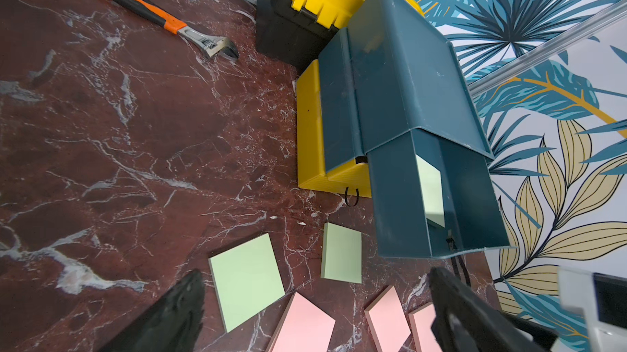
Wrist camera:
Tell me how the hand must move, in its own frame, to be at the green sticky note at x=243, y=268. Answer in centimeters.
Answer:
The TCP reaches the green sticky note at x=243, y=268 after a tool-frame translation of 9 centimeters to the left, 17 centimeters down and 13 centimeters forward.
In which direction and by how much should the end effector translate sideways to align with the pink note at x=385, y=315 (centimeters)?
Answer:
The TCP must translate sideways to align with the pink note at x=385, y=315, by 11 centimeters to the right.
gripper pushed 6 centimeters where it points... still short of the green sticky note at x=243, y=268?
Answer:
Yep.
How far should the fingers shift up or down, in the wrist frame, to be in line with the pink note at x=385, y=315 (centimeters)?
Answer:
According to the wrist camera, the pink note at x=385, y=315 sits relative to the claw's center line at 32 centimeters down.
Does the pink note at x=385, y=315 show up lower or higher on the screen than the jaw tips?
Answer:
In the 2D image, the pink note at x=385, y=315 appears lower than the jaw tips.
